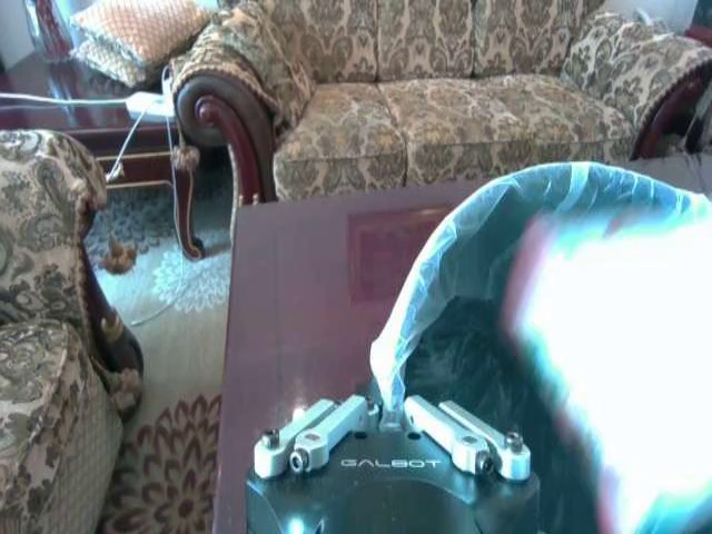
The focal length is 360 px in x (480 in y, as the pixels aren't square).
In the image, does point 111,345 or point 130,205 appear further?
point 130,205

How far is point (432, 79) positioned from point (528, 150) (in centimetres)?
60.7

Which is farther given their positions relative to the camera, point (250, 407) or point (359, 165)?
point (359, 165)

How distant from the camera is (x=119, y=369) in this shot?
102.2cm

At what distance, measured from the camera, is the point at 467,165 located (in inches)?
57.14

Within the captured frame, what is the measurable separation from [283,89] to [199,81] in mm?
303

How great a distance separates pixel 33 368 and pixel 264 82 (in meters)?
0.964

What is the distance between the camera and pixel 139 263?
5.049ft

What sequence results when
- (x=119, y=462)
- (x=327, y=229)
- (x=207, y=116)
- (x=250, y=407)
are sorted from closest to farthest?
(x=250, y=407) < (x=327, y=229) < (x=119, y=462) < (x=207, y=116)

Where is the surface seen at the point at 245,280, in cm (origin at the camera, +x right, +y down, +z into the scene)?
(-26.2, 1.5, 80.5)

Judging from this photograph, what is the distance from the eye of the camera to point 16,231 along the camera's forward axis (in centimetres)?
77.7

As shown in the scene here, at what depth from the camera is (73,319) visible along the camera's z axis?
0.843 m

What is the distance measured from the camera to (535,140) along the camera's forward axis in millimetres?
1474

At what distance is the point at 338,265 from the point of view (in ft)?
2.756

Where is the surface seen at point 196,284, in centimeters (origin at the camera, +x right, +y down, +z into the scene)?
(-68.6, 3.8, 148.5)

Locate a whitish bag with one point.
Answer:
(523, 211)

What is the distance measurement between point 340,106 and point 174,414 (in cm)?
109.4

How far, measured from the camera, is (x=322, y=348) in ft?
2.245
